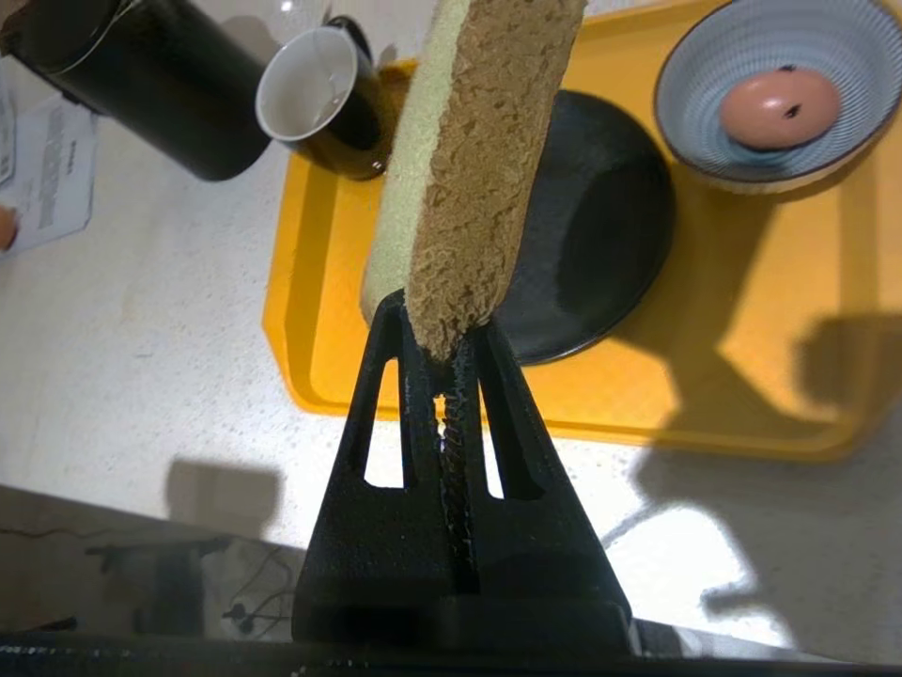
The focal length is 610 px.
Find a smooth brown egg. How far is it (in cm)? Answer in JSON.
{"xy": [782, 104], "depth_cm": 33.2}
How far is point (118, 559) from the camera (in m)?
1.730
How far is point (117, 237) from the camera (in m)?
0.686
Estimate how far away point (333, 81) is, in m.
0.493
